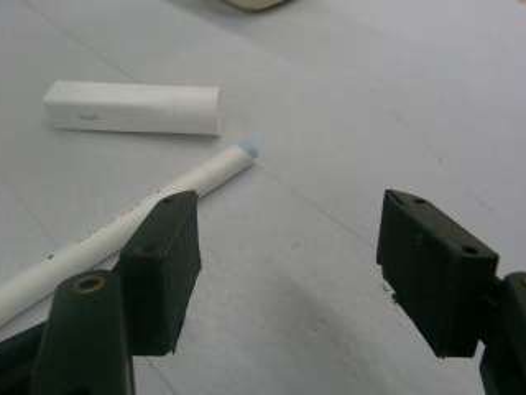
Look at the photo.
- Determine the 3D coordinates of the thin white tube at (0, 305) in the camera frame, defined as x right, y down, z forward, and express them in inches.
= -3.6, 1.5, 4.9
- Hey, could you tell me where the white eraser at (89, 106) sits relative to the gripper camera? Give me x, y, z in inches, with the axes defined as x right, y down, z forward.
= -3.3, -1.8, 7.0
